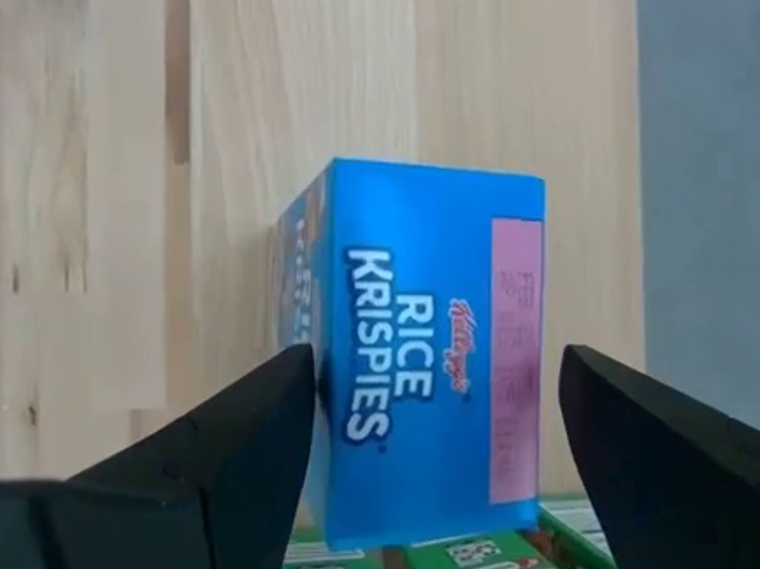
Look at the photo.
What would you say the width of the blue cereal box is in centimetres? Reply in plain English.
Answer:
Measured across, the blue cereal box comes to 4.3 cm.
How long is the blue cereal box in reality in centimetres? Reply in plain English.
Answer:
Measured end to end, the blue cereal box is approximately 6.9 cm.
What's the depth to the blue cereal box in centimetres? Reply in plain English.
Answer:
From where the picture was taken, the blue cereal box is about 10.5 cm away.
